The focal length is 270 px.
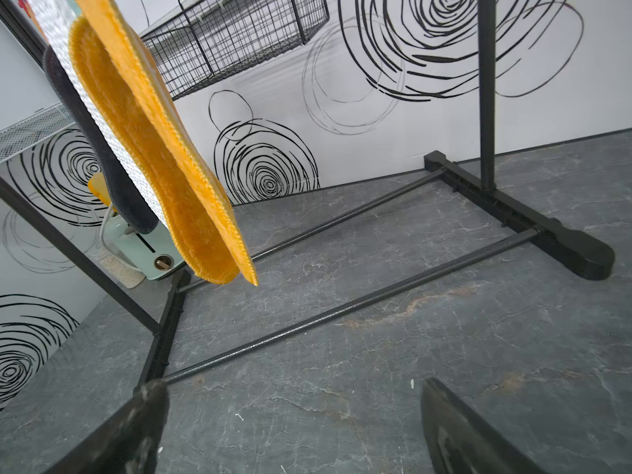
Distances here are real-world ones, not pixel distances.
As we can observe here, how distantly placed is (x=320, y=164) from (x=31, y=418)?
74.4 centimetres

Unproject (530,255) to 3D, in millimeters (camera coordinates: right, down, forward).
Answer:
(256, 21, 341)

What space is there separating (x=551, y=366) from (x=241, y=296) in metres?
0.412

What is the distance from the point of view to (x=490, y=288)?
0.329 metres

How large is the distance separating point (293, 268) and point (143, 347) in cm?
31.5

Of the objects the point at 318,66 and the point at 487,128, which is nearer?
the point at 487,128

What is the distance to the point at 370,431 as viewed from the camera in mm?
267

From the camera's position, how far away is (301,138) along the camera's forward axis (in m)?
0.628

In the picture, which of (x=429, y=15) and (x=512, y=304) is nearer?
(x=512, y=304)

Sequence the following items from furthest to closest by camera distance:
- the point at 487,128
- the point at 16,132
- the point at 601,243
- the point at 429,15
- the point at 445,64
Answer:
the point at 16,132 → the point at 445,64 → the point at 429,15 → the point at 487,128 → the point at 601,243

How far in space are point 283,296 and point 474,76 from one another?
19.00 inches

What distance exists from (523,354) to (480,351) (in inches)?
1.36

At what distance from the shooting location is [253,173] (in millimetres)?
726

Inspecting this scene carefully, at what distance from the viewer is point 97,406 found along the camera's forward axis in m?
0.410

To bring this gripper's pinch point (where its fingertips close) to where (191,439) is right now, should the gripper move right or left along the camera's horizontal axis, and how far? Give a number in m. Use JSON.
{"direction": "left", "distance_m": 0.149}

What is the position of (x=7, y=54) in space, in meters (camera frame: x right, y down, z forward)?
(-0.744, -0.411, 0.575)

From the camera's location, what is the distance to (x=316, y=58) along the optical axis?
0.517 m

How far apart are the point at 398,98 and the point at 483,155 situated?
22.2 centimetres

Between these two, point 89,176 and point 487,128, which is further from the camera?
point 89,176

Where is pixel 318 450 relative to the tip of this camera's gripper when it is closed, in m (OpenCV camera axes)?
(0.009, 0.150, 0.174)

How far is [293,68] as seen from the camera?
1.770 feet

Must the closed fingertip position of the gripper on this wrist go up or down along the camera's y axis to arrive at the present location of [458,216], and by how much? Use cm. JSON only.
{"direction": "up", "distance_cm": 8.0}

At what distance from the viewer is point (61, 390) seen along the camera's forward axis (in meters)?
0.468

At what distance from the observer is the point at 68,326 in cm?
64.8

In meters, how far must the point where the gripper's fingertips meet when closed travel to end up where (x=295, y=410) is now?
0.250

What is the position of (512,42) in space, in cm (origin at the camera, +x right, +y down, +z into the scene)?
(30.8, -28.7, 44.3)

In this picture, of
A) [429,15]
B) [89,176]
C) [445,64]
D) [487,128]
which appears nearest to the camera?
[487,128]
